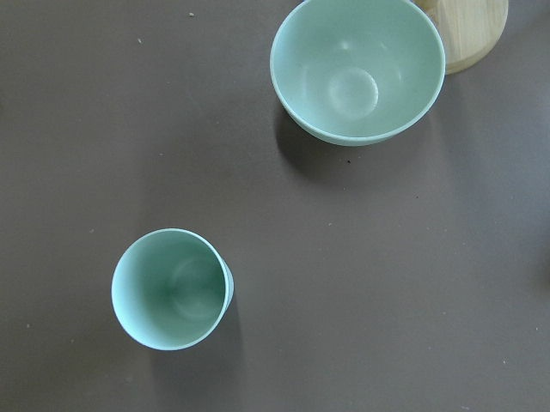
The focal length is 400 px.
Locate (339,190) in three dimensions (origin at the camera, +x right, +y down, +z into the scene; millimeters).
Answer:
(55, -12, 346)

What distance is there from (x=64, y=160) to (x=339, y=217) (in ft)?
0.842

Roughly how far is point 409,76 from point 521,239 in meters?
0.163

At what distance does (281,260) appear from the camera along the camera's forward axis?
336 mm

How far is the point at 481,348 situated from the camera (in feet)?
1.025

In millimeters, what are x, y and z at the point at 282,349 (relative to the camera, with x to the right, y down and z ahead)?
(5, 117, 321)

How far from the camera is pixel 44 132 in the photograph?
374 mm

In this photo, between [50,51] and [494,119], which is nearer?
[494,119]

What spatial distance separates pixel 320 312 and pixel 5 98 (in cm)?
36.0

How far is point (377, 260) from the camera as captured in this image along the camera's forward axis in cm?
33.2

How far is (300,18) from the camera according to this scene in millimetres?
324

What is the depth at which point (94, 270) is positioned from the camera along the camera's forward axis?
0.344 meters

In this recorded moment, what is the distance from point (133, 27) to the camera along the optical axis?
39.1cm

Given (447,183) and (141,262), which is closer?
(141,262)

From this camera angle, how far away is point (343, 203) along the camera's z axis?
343 millimetres

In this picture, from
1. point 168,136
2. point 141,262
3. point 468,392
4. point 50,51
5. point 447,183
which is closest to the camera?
point 141,262

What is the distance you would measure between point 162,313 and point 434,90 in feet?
0.883

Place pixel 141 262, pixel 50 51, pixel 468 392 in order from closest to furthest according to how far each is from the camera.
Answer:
pixel 141 262, pixel 468 392, pixel 50 51

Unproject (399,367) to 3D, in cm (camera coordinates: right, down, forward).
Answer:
(9.7, 12.9, 31.3)

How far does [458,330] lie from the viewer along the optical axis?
0.316 m

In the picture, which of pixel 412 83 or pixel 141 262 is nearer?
pixel 141 262

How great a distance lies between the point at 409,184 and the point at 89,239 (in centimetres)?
28.4

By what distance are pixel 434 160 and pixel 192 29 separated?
260mm
